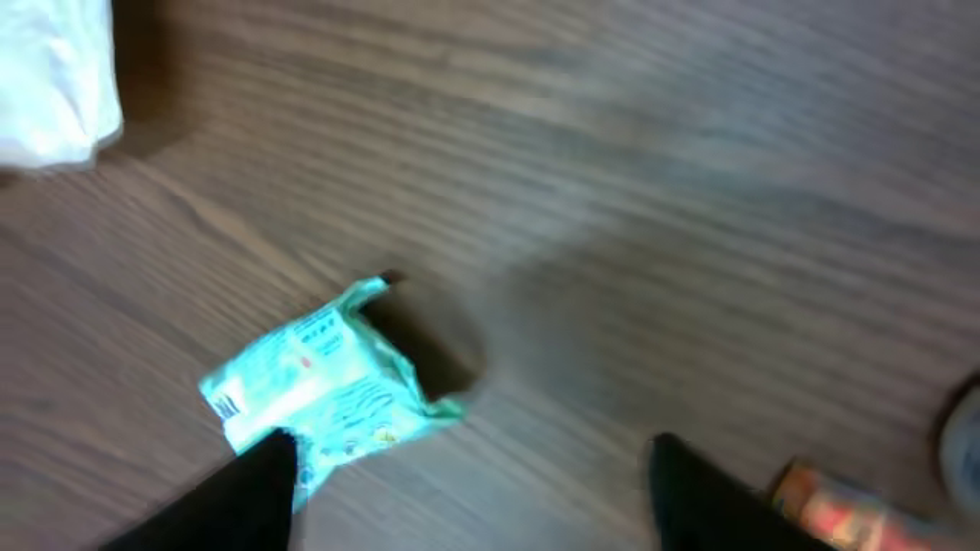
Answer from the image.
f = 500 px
Prompt: For a straight-on approach to the orange packet near x=835, y=505, what lateral and vertical repositioning does the gripper need first in mm?
Response: 117 millimeters right, 68 millimeters down

Prompt: What's the distance to the orange packet near x=835, y=505 from the camera position in mm?
Response: about 164 millimeters

Prompt: Would a 52 millimeters advance of the TCP along its approach vector fall short of the teal packet near x=314, y=375? Write 1 for yes and 0 for no.
Response: 1

Prompt: Is the teal packet near x=314, y=375 to the gripper's left or to its right?
Response: left

